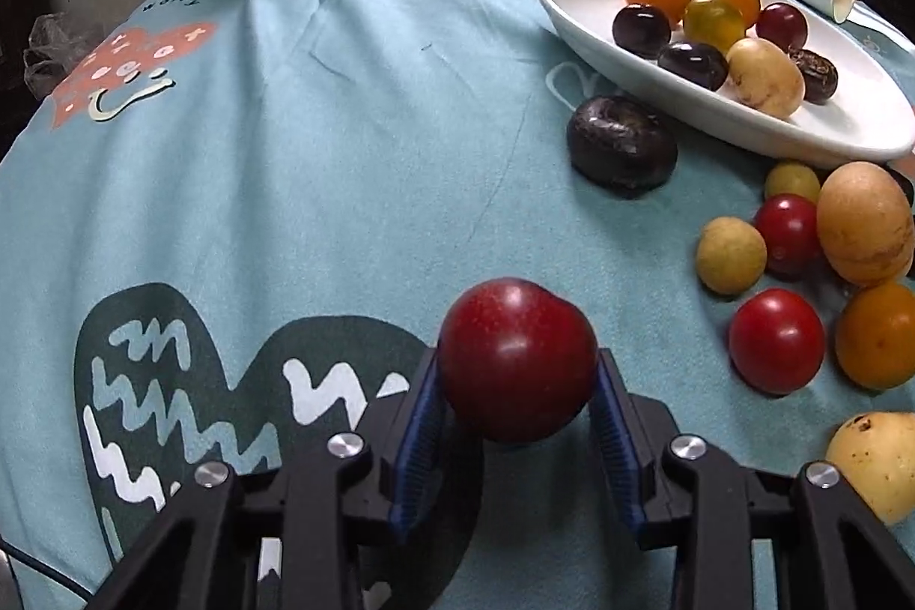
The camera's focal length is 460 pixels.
**Question:** Would the dark round fruit at x=695, y=61 get closer to the centre if the camera's view shifted left?
**Answer:** no

**Question:** Of two statements, 'the dark round fruit at x=695, y=61 is left of the centre' and 'the dark round fruit at x=695, y=61 is right of the centre', which is false, the first or the second?
**Answer:** the first

**Question:** If I flick the large dark fruit at x=617, y=139 sideways toward whichever left-or-right border of the image is closest, does it go left or right?
**Answer:** right

